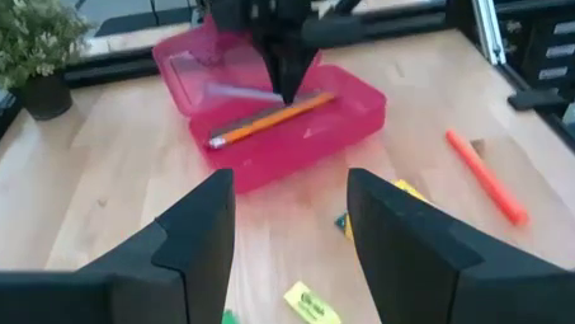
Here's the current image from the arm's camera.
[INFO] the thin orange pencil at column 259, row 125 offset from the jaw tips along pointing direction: 0.393 m
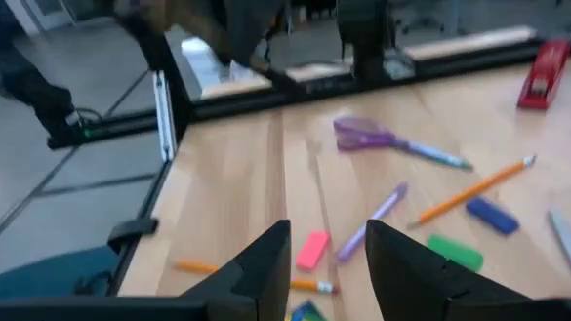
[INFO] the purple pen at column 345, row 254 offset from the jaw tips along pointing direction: 0.171 m
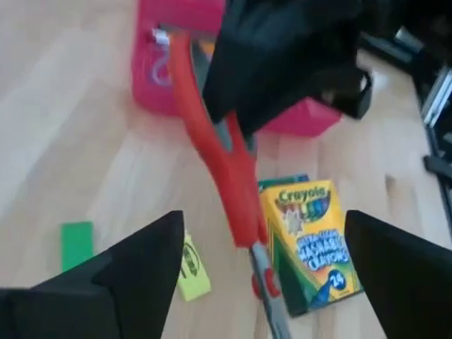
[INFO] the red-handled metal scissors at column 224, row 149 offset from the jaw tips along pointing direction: 0.017 m
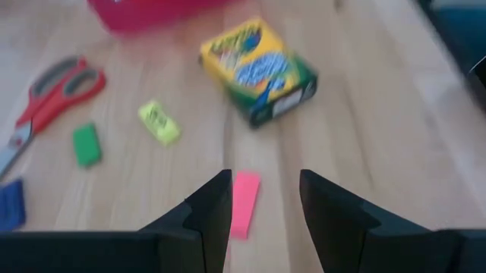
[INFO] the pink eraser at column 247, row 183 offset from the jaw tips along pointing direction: 0.075 m
